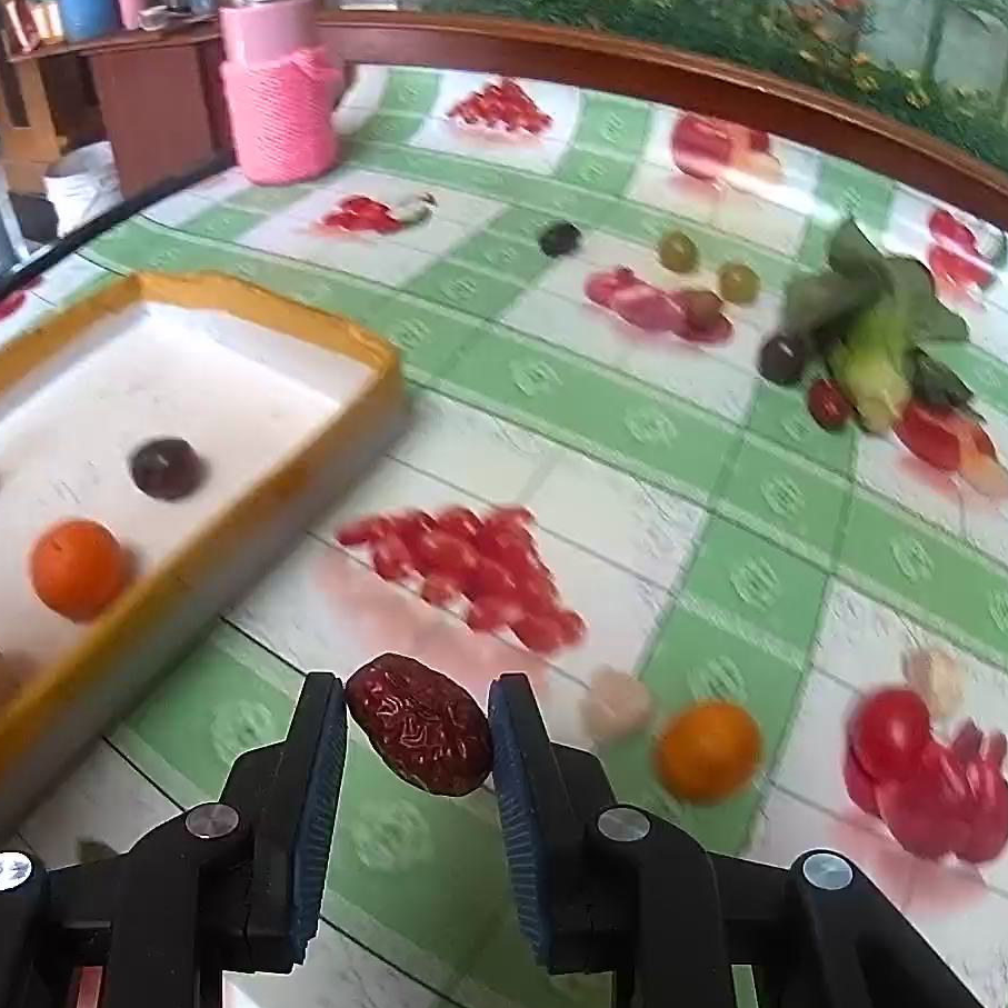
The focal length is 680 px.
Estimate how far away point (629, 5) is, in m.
0.901
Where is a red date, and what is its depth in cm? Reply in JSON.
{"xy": [420, 737], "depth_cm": 11.3}
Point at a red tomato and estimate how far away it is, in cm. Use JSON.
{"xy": [889, 734], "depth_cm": 16.7}
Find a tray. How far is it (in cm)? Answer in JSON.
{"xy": [303, 487], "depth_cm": 22.7}
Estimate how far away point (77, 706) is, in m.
0.175
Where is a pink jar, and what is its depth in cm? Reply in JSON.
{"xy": [281, 98], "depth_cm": 40.4}
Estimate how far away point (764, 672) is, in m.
0.208
